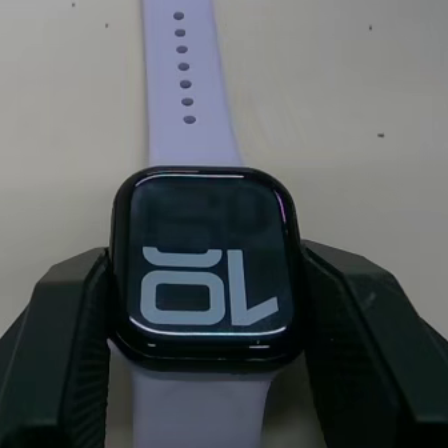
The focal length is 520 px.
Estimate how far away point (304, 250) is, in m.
0.096
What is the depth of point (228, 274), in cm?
8.6
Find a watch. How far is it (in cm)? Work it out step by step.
Pixel: (207, 314)
Endpoints: (112, 234), (298, 234)
Apparent size = 298 - 112 = 186 px
Physical size ≈ 3.2 cm
Distance from the camera = focal length * physical size / apparent size = 520 * 3.2 / 186 = 8.9 cm
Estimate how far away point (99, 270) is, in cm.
9.1
